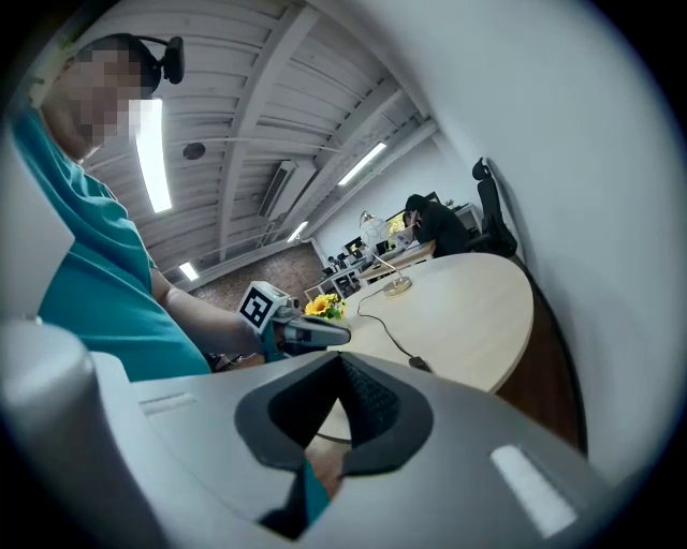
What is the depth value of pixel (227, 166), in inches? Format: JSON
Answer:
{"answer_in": 72.1}
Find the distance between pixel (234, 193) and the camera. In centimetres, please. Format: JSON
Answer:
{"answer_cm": 233.4}
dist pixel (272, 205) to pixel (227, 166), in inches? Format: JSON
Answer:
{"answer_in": 52.8}
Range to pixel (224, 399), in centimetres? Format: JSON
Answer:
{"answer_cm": 4.2}
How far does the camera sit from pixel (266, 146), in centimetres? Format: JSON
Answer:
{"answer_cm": 198.1}
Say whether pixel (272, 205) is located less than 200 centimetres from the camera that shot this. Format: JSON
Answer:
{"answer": false}
